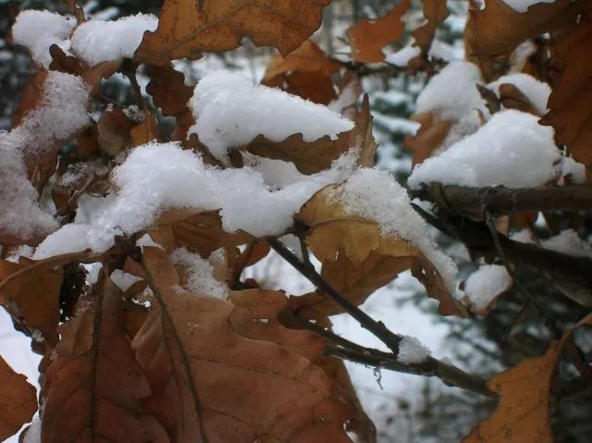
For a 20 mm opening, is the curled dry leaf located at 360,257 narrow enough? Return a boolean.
false
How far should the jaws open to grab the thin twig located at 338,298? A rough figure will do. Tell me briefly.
About 4 mm, judging by the image.
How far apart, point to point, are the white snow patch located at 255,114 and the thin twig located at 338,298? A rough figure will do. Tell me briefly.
Estimated: 85 mm.
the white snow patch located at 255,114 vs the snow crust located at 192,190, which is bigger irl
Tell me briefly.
In real life, the snow crust.
